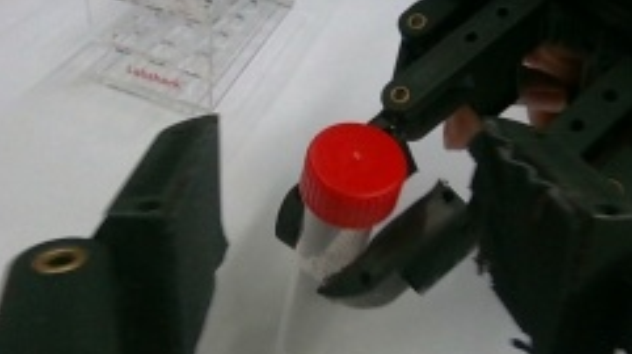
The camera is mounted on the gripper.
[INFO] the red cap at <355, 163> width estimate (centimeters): 2.0
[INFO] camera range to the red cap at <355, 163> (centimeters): 11.7
